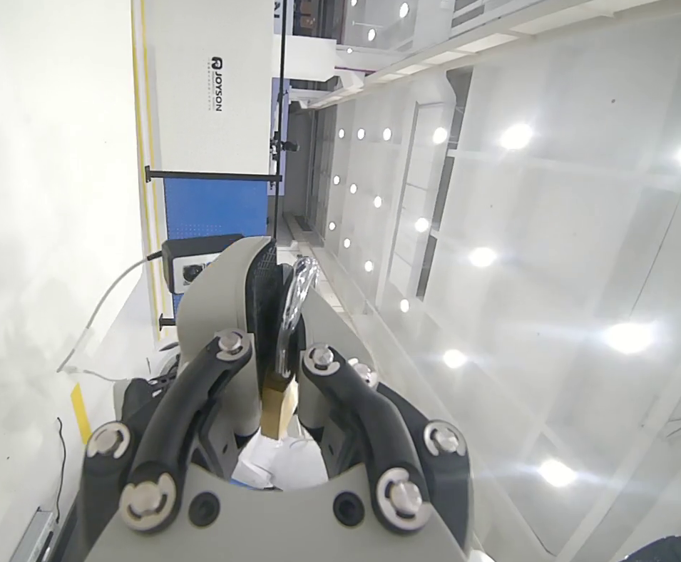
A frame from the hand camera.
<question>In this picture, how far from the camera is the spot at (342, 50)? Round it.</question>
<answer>10.2 m</answer>
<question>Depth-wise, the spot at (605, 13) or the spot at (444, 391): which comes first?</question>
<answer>the spot at (605, 13)</answer>
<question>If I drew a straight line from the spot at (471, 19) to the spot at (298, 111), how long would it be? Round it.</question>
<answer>5.7 m</answer>
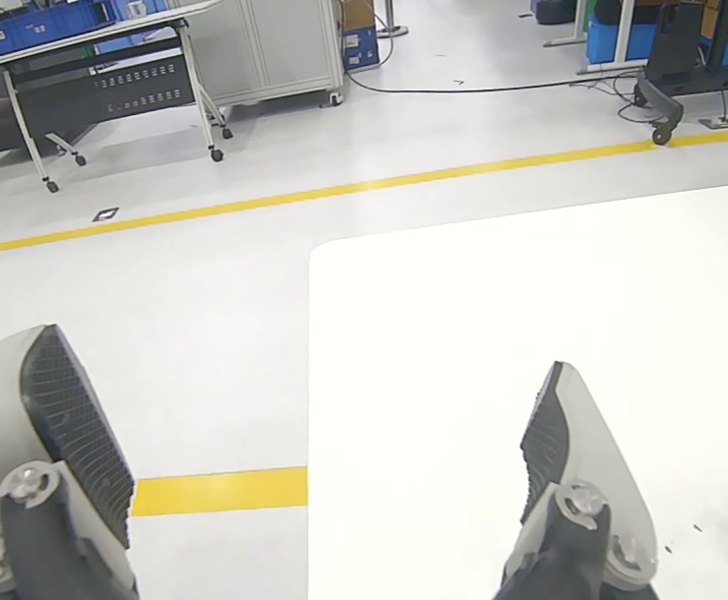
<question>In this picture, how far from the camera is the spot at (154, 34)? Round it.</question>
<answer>2.6 m</answer>
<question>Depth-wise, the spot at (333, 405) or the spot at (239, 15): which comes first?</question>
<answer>the spot at (333, 405)</answer>
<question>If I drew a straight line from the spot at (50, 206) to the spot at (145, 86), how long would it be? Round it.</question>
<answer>0.9 m</answer>
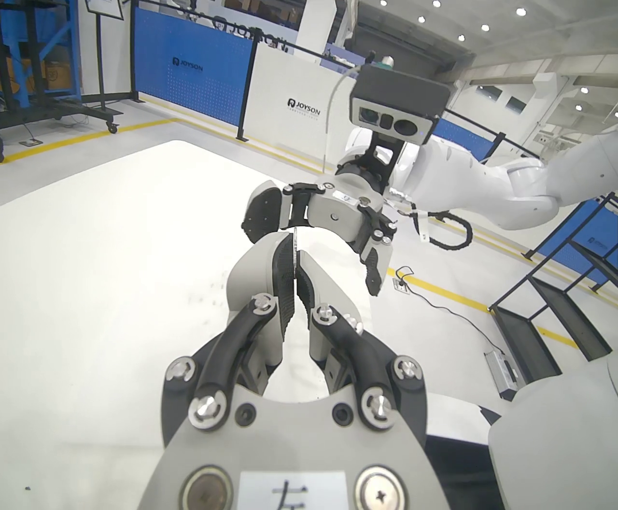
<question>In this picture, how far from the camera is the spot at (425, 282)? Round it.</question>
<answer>1.9 m</answer>
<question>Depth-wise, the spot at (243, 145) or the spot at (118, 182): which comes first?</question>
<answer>the spot at (118, 182)</answer>
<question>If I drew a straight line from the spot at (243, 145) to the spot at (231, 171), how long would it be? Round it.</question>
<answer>2.6 m</answer>
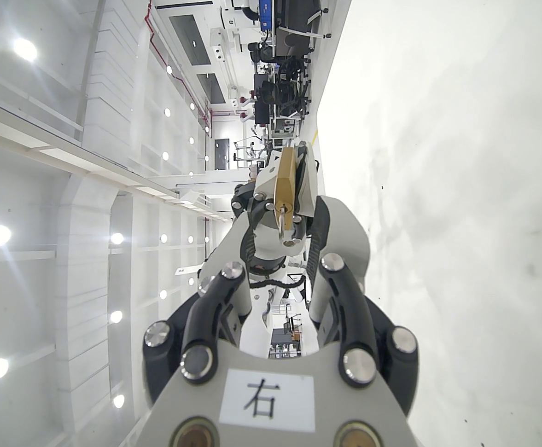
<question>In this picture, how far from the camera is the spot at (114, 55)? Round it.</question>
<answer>3.9 m</answer>
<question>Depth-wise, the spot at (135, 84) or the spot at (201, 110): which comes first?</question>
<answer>the spot at (135, 84)</answer>
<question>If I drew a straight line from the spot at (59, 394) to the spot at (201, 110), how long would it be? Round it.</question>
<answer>7.3 m</answer>
